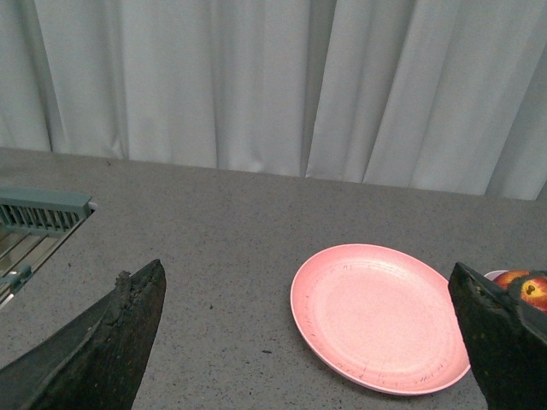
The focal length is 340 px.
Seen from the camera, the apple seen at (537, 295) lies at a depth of 404 mm.
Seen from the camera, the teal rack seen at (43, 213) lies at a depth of 640 mm.
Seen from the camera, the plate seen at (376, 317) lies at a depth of 434 mm.
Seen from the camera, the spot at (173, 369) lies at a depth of 370 mm.
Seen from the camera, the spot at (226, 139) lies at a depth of 743 mm.
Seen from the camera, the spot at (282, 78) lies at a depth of 647 mm.
